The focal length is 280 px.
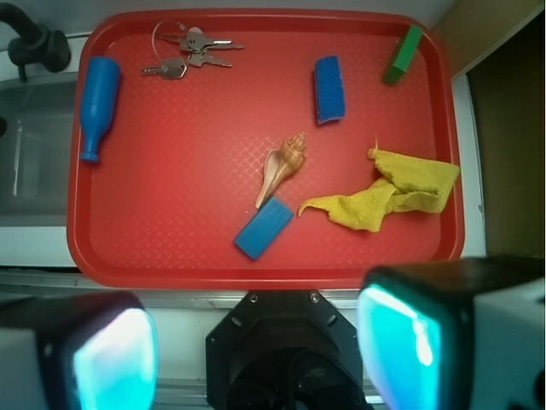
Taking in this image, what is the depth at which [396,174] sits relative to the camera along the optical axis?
0.294 m

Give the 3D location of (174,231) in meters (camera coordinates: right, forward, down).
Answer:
(-0.092, 0.304, 0.025)

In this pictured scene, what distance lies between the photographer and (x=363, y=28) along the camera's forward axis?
32.2 centimetres

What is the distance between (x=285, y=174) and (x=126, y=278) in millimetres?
197

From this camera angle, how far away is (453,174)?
0.939 ft

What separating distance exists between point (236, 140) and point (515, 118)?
300mm

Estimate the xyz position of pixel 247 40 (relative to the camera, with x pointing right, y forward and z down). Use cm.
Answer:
(-1.4, 32.6, -19.9)

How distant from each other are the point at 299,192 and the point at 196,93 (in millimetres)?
162

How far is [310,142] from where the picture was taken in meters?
0.314

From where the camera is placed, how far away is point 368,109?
319 millimetres

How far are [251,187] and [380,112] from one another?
172 millimetres

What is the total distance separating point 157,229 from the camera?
0.997ft

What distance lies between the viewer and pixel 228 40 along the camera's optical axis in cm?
32.1

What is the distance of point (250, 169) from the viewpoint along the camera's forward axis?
1.019 ft

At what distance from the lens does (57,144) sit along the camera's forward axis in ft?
1.047

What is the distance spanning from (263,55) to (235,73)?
40 millimetres

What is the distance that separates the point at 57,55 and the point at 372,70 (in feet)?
1.216

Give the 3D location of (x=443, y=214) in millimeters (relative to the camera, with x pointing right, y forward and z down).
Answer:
(205, 304, 6)
